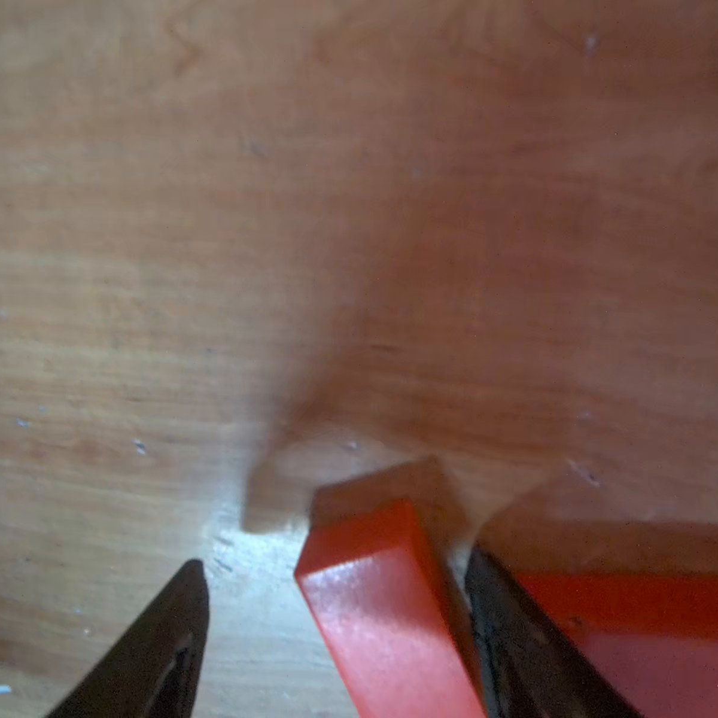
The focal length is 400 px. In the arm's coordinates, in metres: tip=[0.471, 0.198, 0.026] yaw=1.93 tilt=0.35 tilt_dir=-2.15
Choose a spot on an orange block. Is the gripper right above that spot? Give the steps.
Orange block: at (369, 577)
Spot straight below the gripper: (343, 582)
Error right in the image ≈ 0.007 m
Error up in the image ≈ 0.007 m
Image right, in the arm's axes = (cos(yaw), sin(yaw)) = (cos(1.93), sin(1.93)) = (-0.352, 0.936)
Image up, in the arm's axes = (-sin(yaw), cos(yaw)) = (-0.936, -0.352)
Move = error right × image right + error up × image up = 0.007 × (-0.352, 0.936) + 0.007 × (-0.936, -0.352) = (-0.009, 0.004) m
Goal = tip + move = (0.471, 0.198) + (-0.009, 0.004) = (0.462, 0.202) m
Distance to move = √((-0.009)² + 0.004²) = 0.010 m
Lined up (within 0.02 m)? 0.010 < 0.02, so yes
